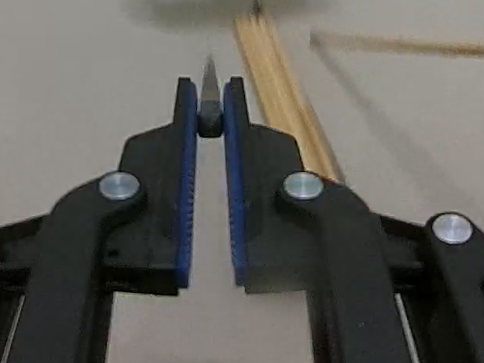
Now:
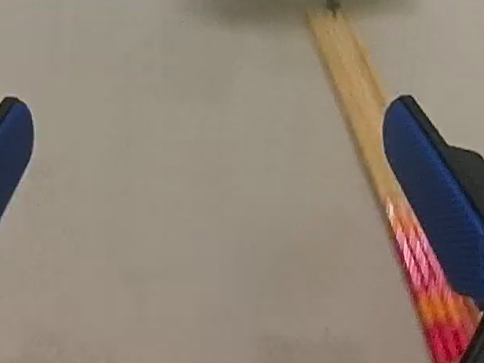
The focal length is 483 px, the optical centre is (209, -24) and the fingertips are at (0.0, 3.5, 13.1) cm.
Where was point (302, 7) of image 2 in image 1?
[229, 12]
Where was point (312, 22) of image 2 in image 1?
[237, 25]
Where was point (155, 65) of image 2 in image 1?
[102, 63]
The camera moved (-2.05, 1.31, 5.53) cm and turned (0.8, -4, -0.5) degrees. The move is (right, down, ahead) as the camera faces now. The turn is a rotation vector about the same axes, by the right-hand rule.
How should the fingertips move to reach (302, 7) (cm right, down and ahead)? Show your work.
Same point in image 1: (229, 12)
Lens distortion: small
Without the rotation = (229, 12) rotated by (-0.8, 4, 0.5) degrees = (263, 19)
Disparity in x = 263 − 302 = -39 px
Pixels from centre = 263 − 209 = 54 px
Depth = (focal length × move right − pixels from centre × move ahead) / disparity = (483 × (-2.05) − 54 × 5.53) / (-39) = (-990.15 − 298.62) / (-39) = -1288.77 / (-39) = 33.0 cm
Right of the camera = (x − centre x) × depth / focal length = (302 − 209) × 33.0 / 483 = 6.4 cm
Down from the camera = (y − centre y) × depth / focal length = (7 − (-24)) × 33.0 / 483 = 2.1 cm
From the fingertips = (right, down, depth) − fingertips = (6.4, 2.1, 33.0) − (0.0, 3.5, 13.1) = (6.4, -1.4, 19.9) cm
Is that point where the fingertips would close? no
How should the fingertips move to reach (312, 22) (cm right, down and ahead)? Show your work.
Same point in image 1: (237, 25)
Lens distortion: small
Without the rotation = (237, 25) rotated by (-0.8, 4, 0.5) degrees = (271, 33)
Disparity in x = 271 − 312 = -41 px
Pixels from centre = 271 − 209 = 62 px
Depth = (focal length × move right − pixels from centre × move ahead) / disparity = (483 × (-2.05) − 62 × 5.53) / (-41) = (-990.15 − 342.86) / (-41) = -1333.01 / (-41) = 32.5 cm
Right of the camera ≈ 7.1 cm
Down from the camera ≈ 3.2 cm
From the fingertips = (right, down, depth) − fingertips = (7.1, 3.2, 32.5) − (0.0, 3.5, 13.1) = (7.1, -0.3, 19.4) cm
Is that point where the fingertips would close? no
